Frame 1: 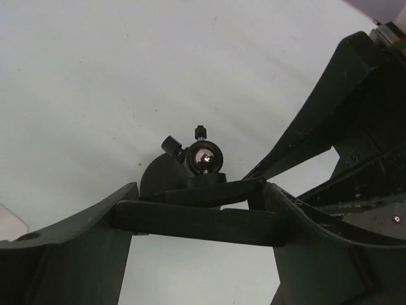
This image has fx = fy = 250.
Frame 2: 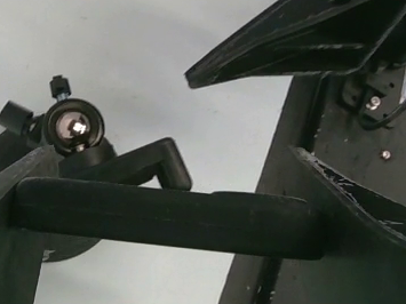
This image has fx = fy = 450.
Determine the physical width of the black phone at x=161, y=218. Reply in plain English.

To grasp the black phone at x=161, y=218, the gripper must open about 0.5 in.

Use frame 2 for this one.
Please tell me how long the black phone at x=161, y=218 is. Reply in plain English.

A ruler laid along the black phone at x=161, y=218 would read about 3.0 in.

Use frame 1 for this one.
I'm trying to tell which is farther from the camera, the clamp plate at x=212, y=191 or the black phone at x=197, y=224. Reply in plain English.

Comparing the clamp plate at x=212, y=191 with the black phone at x=197, y=224, the object at greater depth is the clamp plate.

